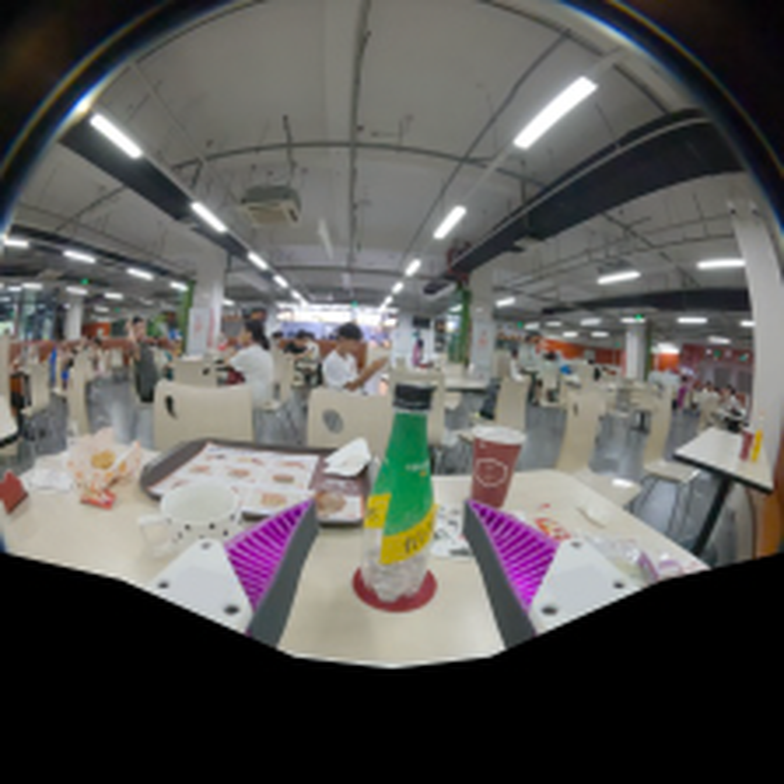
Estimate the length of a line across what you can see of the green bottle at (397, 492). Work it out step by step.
True size ≈ 4.8 cm
Edges: (371, 490), (430, 495)
Apparent size = √((430 - 371)² + (495 - 490)²) = 59 px
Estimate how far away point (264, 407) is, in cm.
248.3
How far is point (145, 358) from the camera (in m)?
2.083
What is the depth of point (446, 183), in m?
3.685
